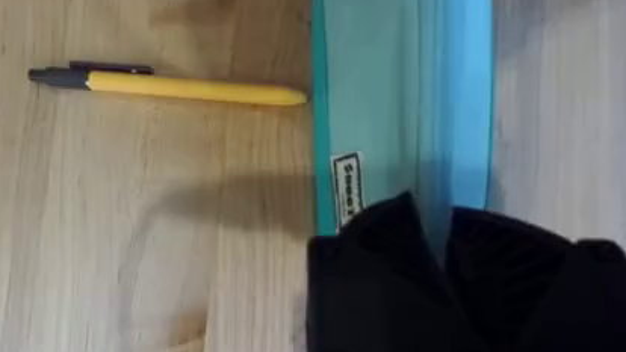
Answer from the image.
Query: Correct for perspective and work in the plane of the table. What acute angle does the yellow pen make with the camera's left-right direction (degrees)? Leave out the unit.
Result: 5
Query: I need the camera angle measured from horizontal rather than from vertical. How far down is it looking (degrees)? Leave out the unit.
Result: 83
